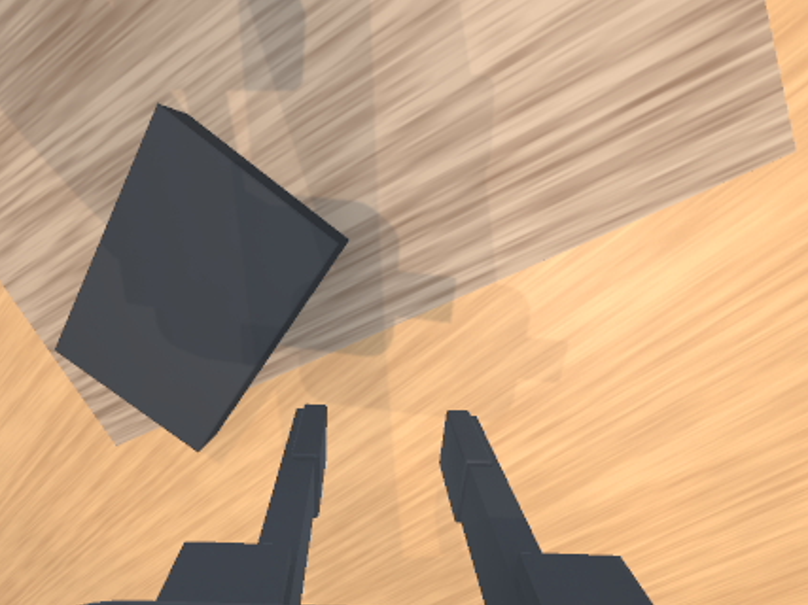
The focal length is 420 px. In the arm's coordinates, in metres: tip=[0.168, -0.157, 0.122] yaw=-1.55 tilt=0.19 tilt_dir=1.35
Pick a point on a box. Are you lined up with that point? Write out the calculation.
Box: pixel (193, 278)
Where the gripper would land: (409, 342)
Offset right in the image ≈ -0.099 m
Offset up in the image ≈ 0.027 m
Image right, in the arm's axes = (cos(yaw), sin(yaw)) = (cos(-1.55), sin(-1.55)) = (0.021, -1.000)
Image up, in the arm's axes = (-sin(yaw), cos(yaw)) = (1.000, 0.021)
Move = offset right × image right + offset up × image up = -0.099 × (0.021, -1.000) + 0.027 × (1.000, 0.021) = (0.025, 0.100) m
Target = tip + move = (0.168, -0.157) + (0.025, 0.100) = (0.193, -0.057) m
Length of the move = √(0.025² + 0.100²) = 0.103 m
Lined up (within 0.02 m)? 0.103 ≥ 0.02, so no
